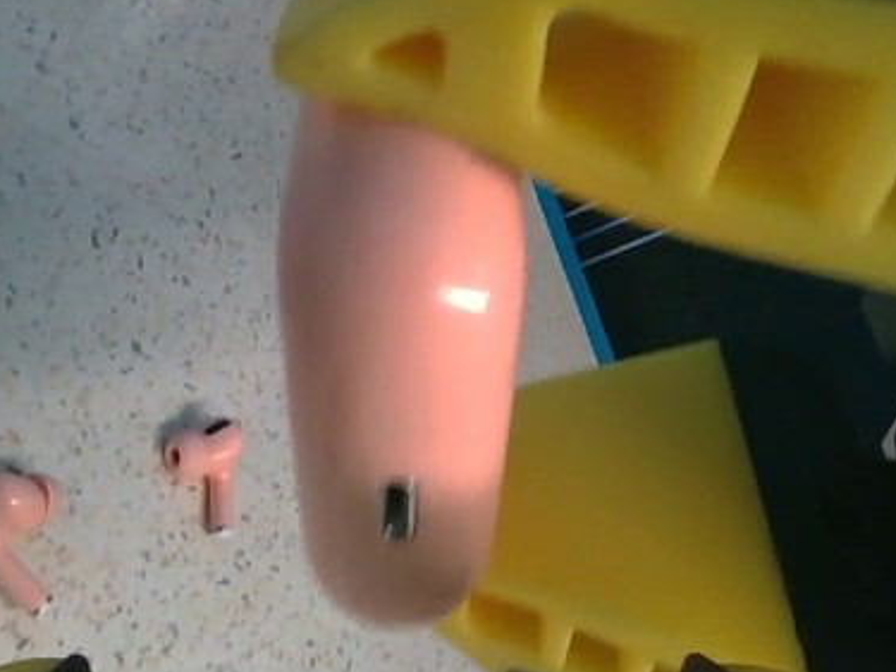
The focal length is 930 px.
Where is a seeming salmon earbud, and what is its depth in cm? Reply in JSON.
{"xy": [404, 252], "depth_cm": 7.2}
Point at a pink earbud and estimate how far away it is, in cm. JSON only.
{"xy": [5, 503], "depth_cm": 19.1}
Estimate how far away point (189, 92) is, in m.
0.317
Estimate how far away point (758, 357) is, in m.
0.139
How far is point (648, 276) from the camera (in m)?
0.634
